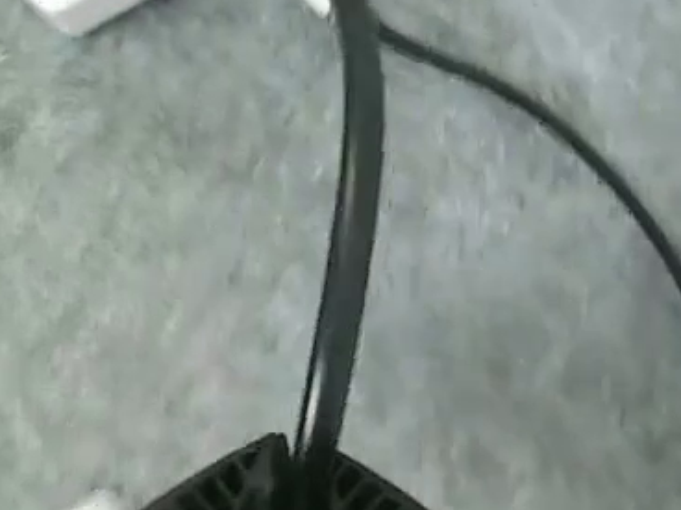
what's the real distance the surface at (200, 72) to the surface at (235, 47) approximately 0.009 m
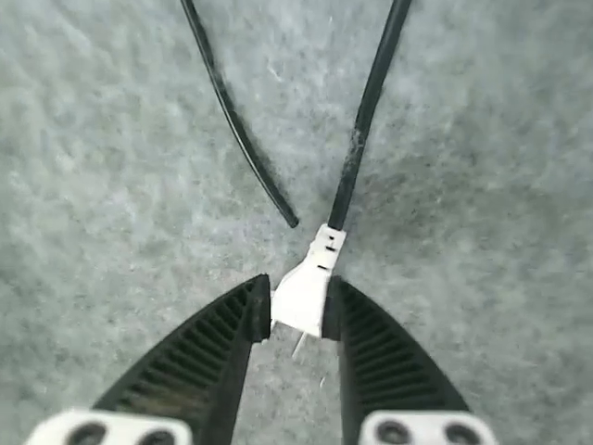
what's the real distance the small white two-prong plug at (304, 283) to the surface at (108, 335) approximately 0.082 m
